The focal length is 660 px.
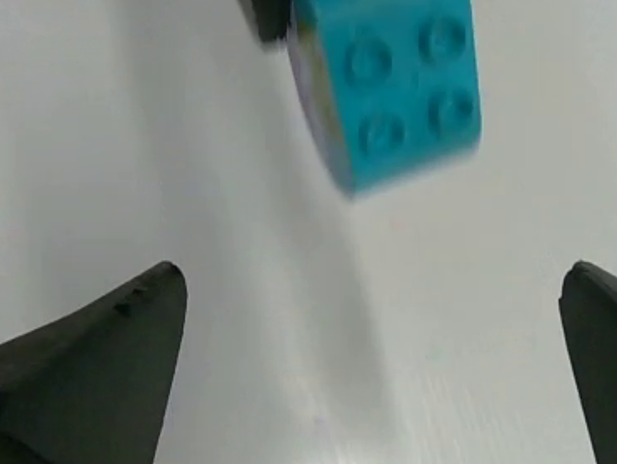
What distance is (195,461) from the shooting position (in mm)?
326

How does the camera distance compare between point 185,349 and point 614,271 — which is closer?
point 185,349

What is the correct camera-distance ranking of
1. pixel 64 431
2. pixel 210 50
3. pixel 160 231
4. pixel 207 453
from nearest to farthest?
pixel 64 431
pixel 207 453
pixel 160 231
pixel 210 50

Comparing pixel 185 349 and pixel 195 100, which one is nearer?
pixel 185 349

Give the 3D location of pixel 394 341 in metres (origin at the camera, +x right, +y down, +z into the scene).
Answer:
(0.045, 0.056, 0.345)

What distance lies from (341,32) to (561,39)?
32.1cm

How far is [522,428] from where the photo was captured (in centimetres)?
34.0

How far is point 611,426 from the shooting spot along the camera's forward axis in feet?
0.375

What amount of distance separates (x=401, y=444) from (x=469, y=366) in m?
0.053

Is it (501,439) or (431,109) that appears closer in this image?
(431,109)

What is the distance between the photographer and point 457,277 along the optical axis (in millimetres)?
355

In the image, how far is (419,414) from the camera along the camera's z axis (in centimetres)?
33.8

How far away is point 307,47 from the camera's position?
13.7cm

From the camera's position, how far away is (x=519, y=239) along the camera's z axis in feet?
1.190

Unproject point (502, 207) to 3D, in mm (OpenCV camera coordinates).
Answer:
(111, -14, 366)

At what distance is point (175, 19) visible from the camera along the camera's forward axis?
1.233ft

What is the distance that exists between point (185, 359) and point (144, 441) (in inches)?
8.28

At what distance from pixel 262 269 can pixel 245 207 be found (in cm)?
3.4

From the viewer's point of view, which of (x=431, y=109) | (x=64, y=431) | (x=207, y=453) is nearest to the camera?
(x=64, y=431)

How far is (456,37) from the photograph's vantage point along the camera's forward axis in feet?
0.429

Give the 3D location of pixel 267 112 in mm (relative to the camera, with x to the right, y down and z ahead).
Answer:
(-22, -67, 367)

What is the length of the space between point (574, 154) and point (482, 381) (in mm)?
145

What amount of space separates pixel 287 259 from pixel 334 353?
0.176 ft
